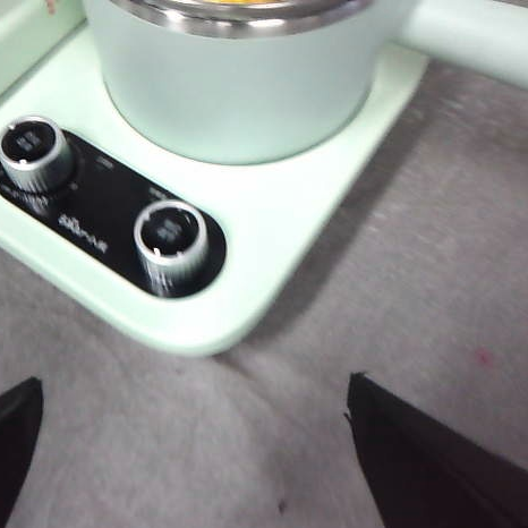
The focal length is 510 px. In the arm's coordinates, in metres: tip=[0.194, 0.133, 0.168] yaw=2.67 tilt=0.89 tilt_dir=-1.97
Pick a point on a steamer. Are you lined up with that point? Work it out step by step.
Steamer: at (230, 92)
Going straight down, the gripper lands at: (219, 477)
Gap right in the image ≈ 0.011 m
Gap up in the image ≈ 0.141 m
Image right, in the arm's axes = (cos(yaw), sin(yaw)) = (cos(2.67), sin(2.67)) = (-0.891, 0.454)
Image up, in the arm's axes = (-sin(yaw), cos(yaw)) = (-0.454, -0.891)
Move = gap right × image right + gap up × image up = 0.011 × (-0.891, 0.454) + 0.141 × (-0.454, -0.891) = (-0.074, -0.121) m
New position = tip + move = (0.194, 0.133) + (-0.074, -0.121) = (0.120, 0.012) m
Distance to move = √((-0.074)² + (-0.121)²) = 0.142 m
Lined up (within 0.02 m)? 0.142 ≥ 0.02, so no
